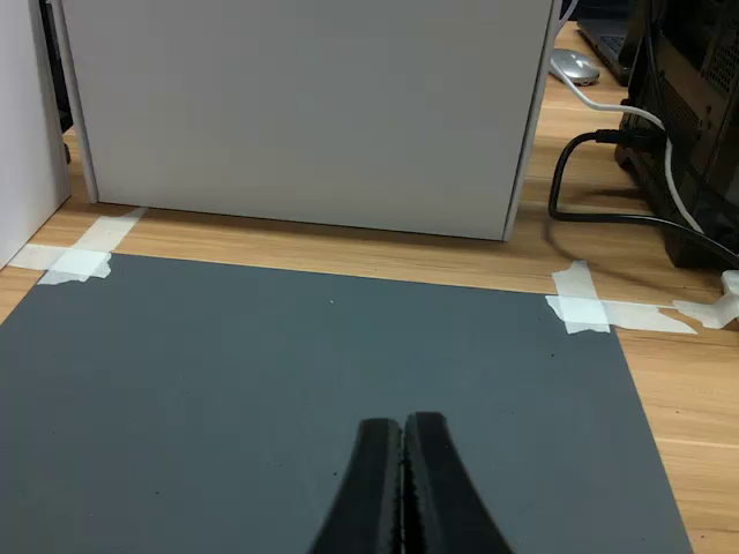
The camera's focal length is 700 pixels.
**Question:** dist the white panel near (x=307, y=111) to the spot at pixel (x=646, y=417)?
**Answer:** Roughly 31.6 cm

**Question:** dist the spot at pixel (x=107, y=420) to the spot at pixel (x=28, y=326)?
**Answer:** Roughly 10.8 cm

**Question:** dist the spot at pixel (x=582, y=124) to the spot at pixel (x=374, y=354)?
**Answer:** Roughly 50.2 cm

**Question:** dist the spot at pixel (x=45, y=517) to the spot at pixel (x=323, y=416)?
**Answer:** Roughly 14.8 cm

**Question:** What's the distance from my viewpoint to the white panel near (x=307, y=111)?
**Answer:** Roughly 52.9 cm

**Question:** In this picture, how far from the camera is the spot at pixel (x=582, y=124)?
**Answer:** Roughly 82.4 cm

